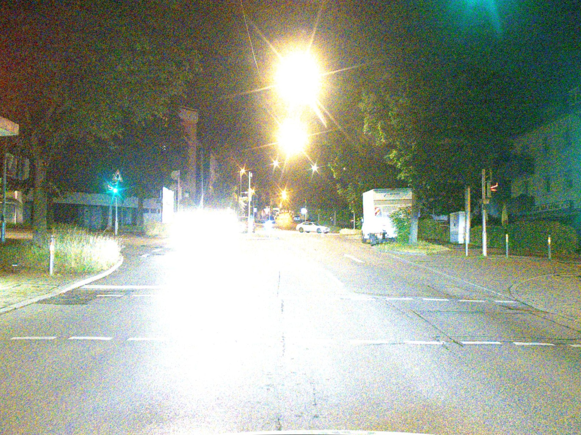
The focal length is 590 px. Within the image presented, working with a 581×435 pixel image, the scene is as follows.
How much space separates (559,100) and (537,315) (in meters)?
39.2

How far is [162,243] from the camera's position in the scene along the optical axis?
100.0ft

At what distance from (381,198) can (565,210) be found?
49.9ft

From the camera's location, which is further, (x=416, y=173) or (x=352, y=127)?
(x=352, y=127)

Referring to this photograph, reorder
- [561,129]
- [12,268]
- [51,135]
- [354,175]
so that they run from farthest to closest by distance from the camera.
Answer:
[354,175], [561,129], [51,135], [12,268]

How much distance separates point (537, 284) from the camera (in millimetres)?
13567

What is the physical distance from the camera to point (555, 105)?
4497cm

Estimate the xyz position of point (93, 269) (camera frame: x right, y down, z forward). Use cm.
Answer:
(-489, 123, 1466)

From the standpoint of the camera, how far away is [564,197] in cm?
3905

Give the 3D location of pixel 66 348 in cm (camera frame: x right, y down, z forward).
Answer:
(-257, 145, 680)

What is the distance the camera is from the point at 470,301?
11.2 metres

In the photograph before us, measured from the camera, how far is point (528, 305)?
10780 millimetres

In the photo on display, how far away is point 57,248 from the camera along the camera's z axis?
16.1 metres

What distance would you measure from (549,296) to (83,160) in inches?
1498

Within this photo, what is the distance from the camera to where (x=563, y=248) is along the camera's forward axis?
2733 cm

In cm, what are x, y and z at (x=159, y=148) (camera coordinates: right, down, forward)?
(-1098, -551, 4937)

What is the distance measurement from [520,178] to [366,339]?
43100 millimetres

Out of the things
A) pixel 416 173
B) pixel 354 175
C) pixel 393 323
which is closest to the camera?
pixel 393 323

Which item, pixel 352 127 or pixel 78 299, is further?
pixel 352 127

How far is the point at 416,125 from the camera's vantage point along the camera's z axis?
2739 centimetres

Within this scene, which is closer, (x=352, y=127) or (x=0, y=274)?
(x=0, y=274)

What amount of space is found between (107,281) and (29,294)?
2.86 meters

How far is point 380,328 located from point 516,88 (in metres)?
21.7
